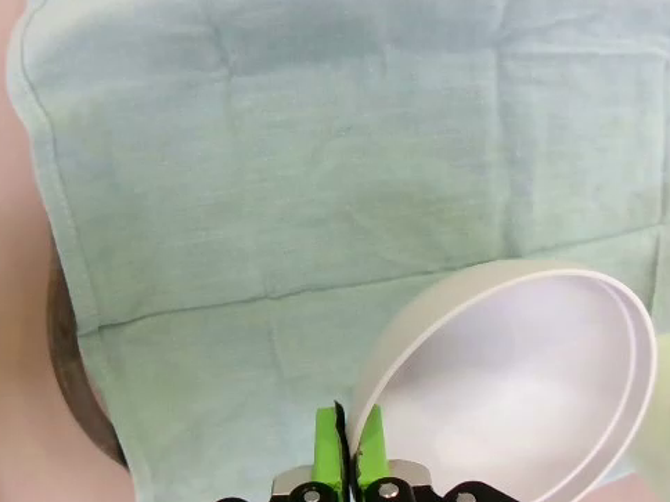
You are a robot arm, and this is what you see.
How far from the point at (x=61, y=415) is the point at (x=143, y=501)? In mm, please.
It's about 64 mm.
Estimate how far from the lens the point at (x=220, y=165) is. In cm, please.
The camera is 19.8 cm from the point at (x=220, y=165).
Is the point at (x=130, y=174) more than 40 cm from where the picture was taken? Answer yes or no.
no
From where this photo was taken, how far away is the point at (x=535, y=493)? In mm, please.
It's 161 mm away.
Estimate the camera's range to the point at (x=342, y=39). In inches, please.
Roughly 7.4 in from the viewpoint.
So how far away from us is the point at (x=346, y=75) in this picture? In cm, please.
It's roughly 19.6 cm from the lens.
